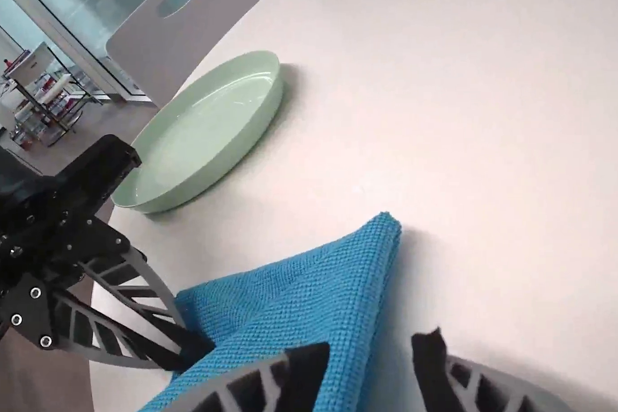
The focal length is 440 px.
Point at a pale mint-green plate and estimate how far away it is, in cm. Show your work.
Location: (199, 136)
Endpoints: (123, 206), (279, 62)
Size in the image = √((279 - 123)² + (206 - 62)²) = 212 px
Actual size ≈ 18.3 cm
Depth = focal length × actual size / size in the image = 440 × 18.3 / 212 = 38.0 cm
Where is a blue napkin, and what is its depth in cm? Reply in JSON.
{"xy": [323, 293], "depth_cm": 17.6}
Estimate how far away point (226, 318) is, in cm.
21.8
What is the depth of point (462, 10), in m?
0.303
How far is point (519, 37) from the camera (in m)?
0.251
